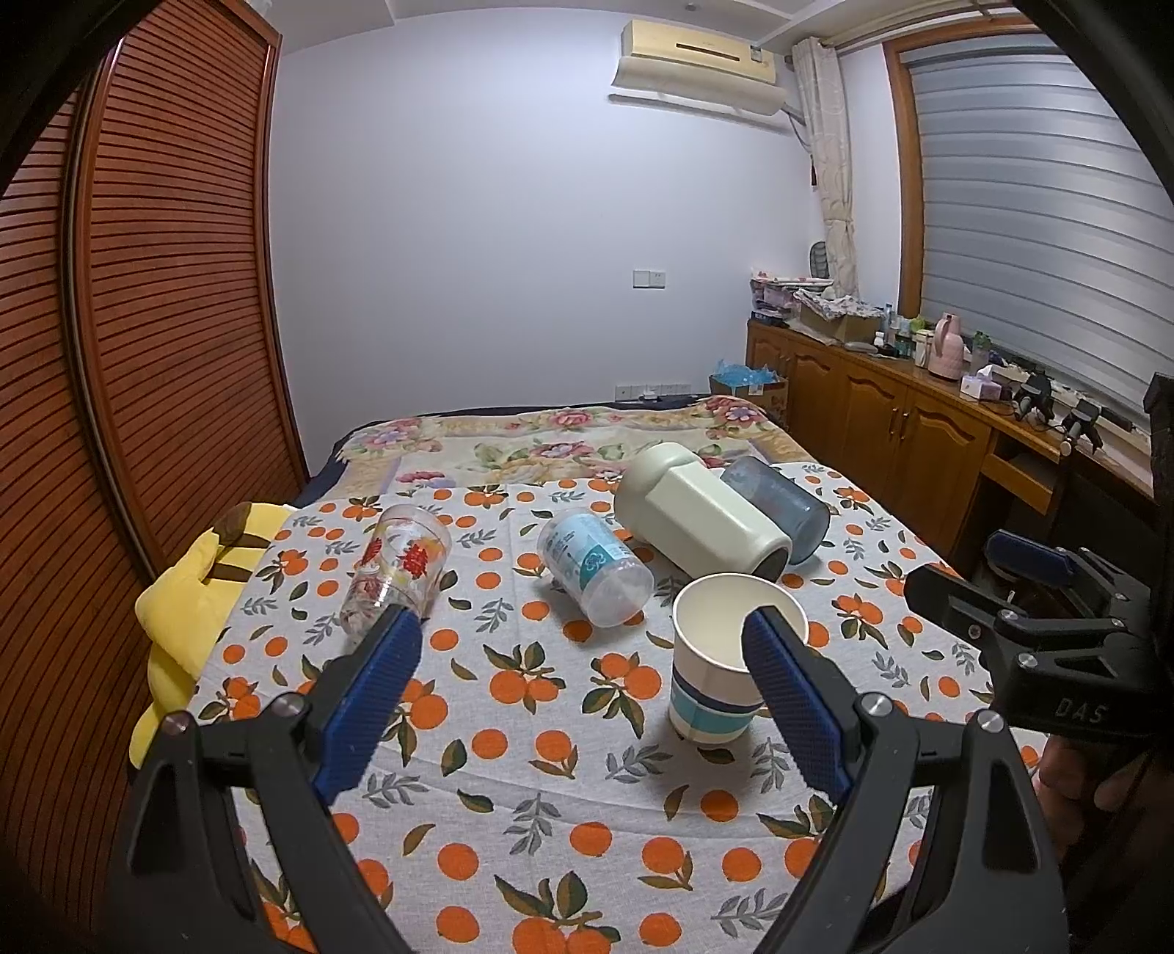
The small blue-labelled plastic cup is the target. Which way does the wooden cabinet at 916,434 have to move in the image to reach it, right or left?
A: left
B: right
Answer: A
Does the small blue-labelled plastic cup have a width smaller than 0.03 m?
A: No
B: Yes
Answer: A
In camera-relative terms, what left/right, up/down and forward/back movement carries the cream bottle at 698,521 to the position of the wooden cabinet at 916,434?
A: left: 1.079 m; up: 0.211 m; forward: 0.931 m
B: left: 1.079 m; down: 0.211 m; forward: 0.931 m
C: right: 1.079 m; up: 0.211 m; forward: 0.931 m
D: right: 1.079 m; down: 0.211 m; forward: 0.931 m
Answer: C
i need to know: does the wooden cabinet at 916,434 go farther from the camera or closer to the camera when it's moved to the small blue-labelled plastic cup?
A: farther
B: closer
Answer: B
